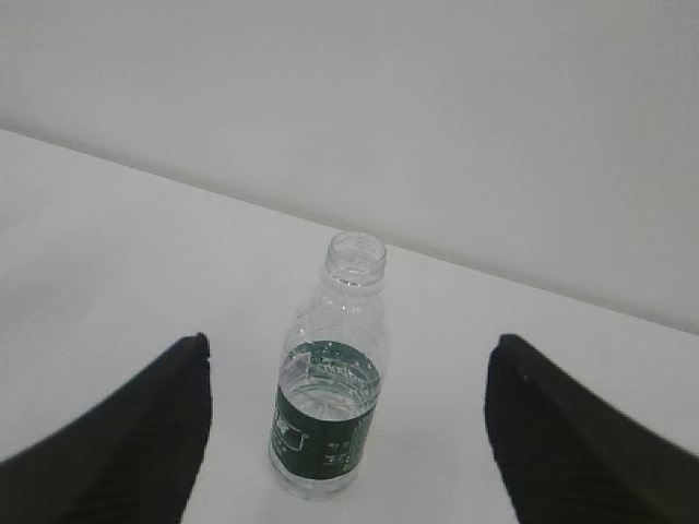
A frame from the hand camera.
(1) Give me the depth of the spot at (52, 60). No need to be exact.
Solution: About 596 mm.
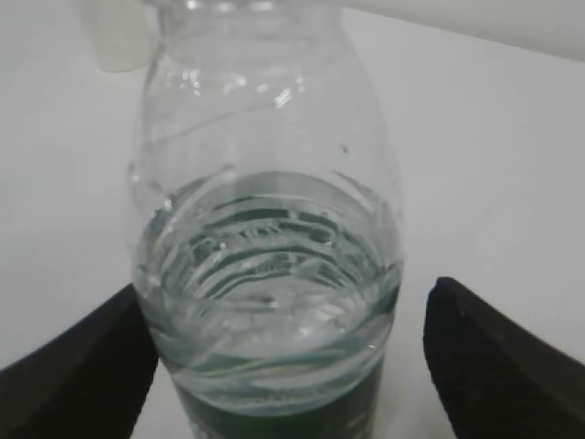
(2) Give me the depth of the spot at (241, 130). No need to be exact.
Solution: About 337 mm.
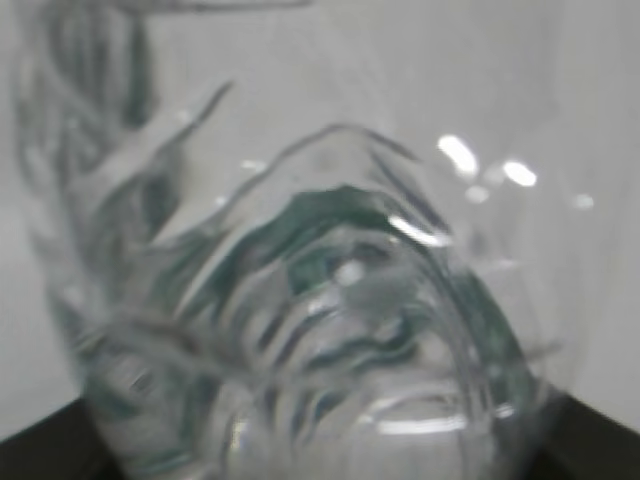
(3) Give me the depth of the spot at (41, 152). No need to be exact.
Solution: About 313 mm.
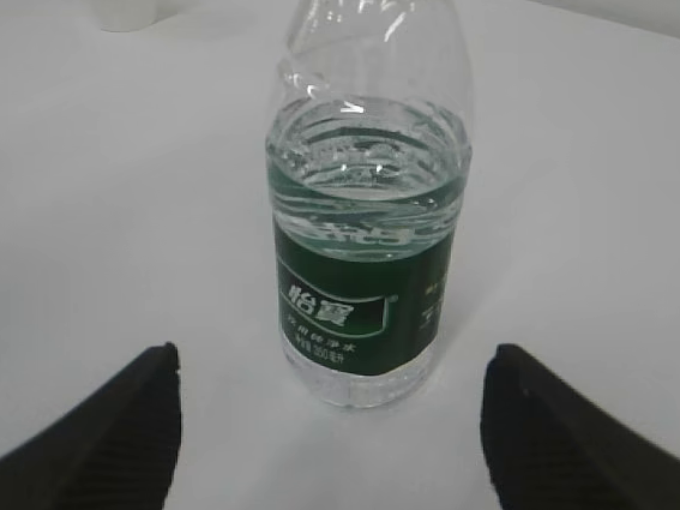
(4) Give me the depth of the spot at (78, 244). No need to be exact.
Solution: About 287 mm.
